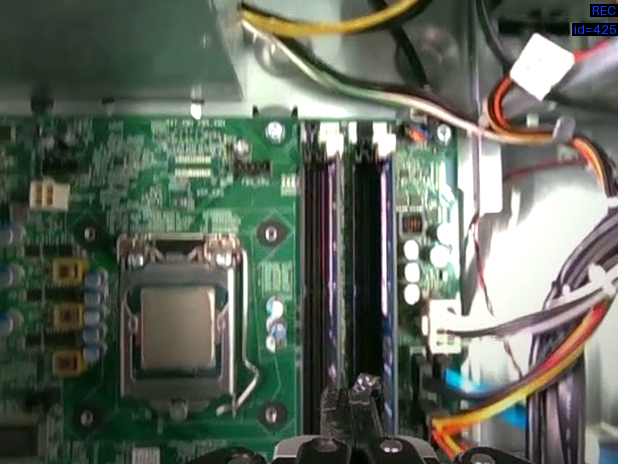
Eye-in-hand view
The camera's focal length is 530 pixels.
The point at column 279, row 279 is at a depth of 0.222 m.
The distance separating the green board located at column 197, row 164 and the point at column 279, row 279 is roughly 0.059 m.
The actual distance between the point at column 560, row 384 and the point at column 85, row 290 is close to 0.182 m.
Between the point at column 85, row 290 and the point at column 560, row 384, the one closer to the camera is the point at column 560, row 384.
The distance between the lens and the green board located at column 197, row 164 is 0.220 m.
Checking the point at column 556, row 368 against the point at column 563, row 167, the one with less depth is the point at column 556, row 368.
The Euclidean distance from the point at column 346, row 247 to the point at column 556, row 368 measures 0.090 m.
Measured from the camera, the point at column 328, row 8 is 0.233 m away.
